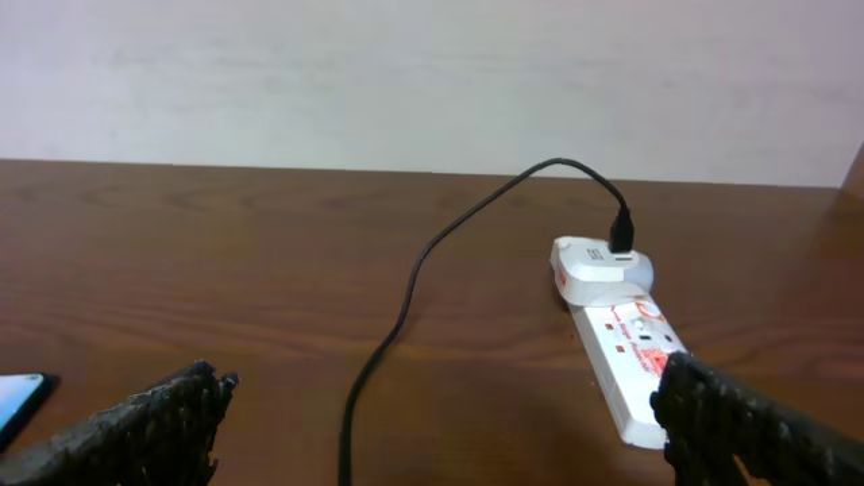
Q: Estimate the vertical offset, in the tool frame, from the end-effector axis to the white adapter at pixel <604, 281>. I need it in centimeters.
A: down: 9.3 centimeters
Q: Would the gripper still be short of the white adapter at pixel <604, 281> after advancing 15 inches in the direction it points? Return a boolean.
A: false
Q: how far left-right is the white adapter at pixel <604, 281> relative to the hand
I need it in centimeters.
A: right: 13.1 centimeters
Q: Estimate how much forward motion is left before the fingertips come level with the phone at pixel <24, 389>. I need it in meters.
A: 0.147 meters
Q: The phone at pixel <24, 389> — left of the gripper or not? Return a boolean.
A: true
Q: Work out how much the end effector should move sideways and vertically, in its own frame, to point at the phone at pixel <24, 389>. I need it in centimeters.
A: left: 26.7 centimeters, down: 13.7 centimeters
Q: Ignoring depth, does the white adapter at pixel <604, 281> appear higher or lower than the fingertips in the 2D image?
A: higher
